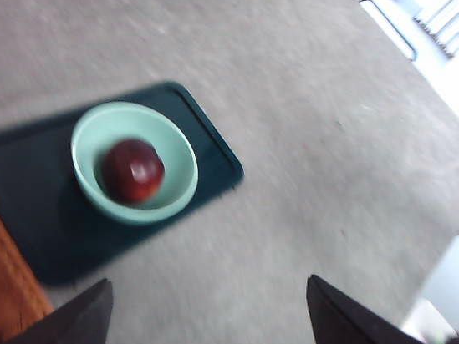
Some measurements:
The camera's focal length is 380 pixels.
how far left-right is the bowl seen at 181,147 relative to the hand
left 3.3 centimeters
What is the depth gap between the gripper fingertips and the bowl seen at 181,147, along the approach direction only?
approx. 29.0 centimeters
